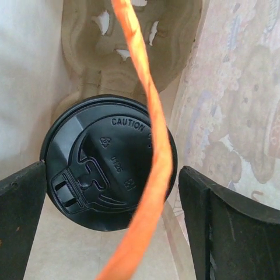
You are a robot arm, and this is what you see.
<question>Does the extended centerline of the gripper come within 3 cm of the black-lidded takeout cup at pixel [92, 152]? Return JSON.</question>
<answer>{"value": true}</answer>
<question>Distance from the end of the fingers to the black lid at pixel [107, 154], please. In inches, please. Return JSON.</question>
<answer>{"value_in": 0.4}</answer>
